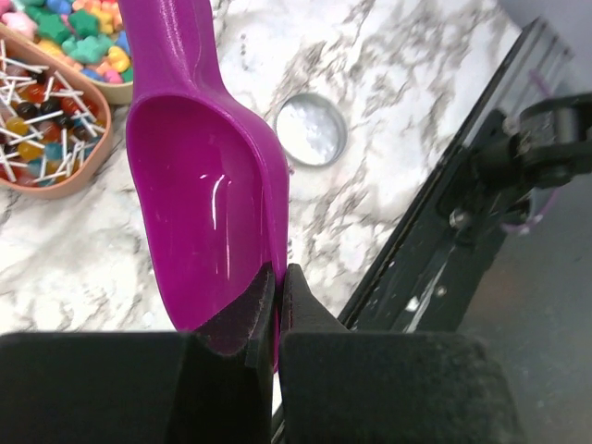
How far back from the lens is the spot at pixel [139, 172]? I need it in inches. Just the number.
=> 5.4
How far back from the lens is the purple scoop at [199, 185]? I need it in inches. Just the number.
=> 6.1
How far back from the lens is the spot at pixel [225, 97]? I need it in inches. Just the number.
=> 4.8
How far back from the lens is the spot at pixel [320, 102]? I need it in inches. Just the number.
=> 16.4
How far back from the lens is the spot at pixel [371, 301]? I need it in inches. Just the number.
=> 16.2
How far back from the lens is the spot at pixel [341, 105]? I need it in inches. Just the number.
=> 16.9
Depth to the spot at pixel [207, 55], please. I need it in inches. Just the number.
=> 4.6
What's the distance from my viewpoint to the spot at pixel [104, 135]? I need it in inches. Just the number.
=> 11.4
